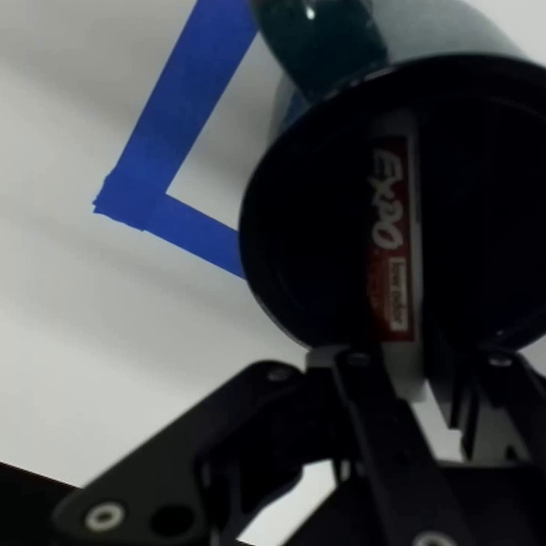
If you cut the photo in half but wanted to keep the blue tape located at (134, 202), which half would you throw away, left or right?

Right

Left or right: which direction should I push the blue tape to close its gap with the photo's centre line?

Right

